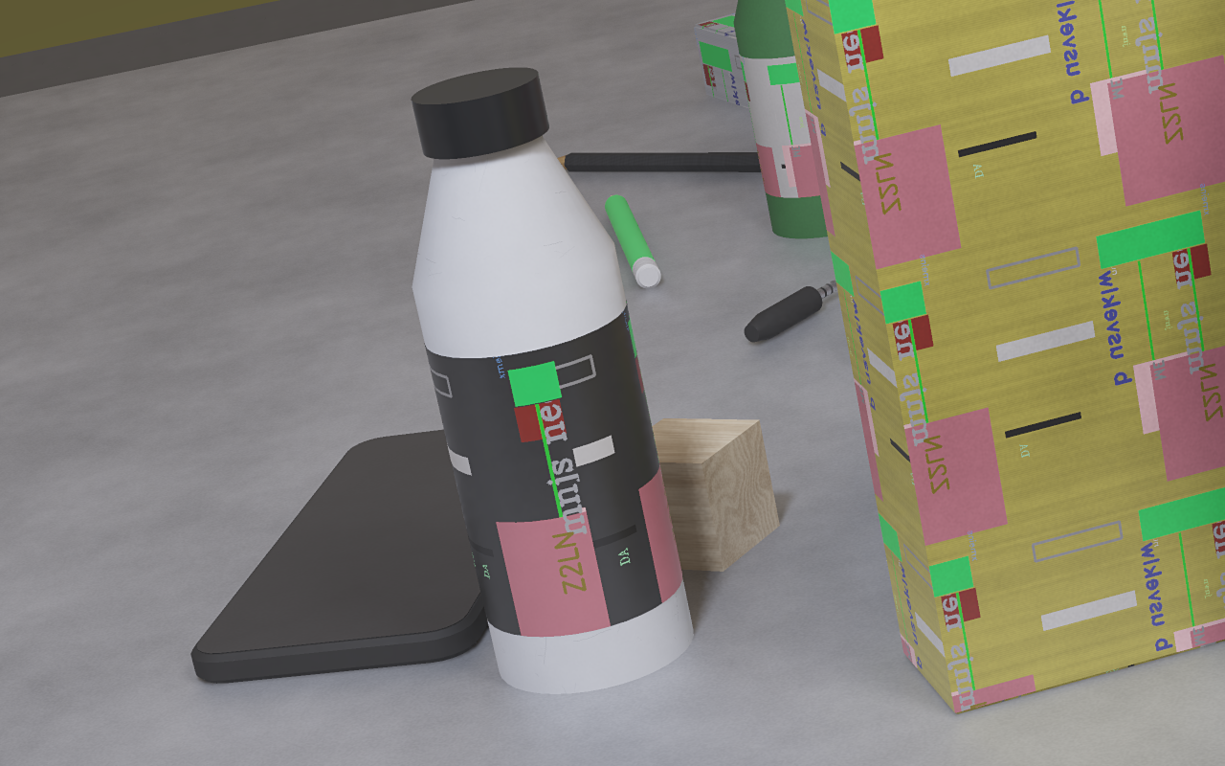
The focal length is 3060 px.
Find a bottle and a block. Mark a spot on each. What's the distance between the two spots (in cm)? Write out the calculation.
Bottle: at (542, 398), depth: about 70.4 cm
Block: at (715, 488), depth: about 77.8 cm
Offset across the image: about 4.8 cm
Depth offset = 77.8 - 70.4 = 7.4 cm
Total distance = sqrt(offset across the image^2 + depth offset^2) = sqrt(4.8^2 + 7.4^2) = 8.8 cm
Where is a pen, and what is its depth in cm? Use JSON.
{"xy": [633, 242], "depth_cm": 106.8}
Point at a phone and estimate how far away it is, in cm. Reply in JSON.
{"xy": [358, 574], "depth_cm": 80.8}
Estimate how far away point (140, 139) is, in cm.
145.2
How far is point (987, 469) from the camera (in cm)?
65.9
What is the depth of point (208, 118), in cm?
146.8
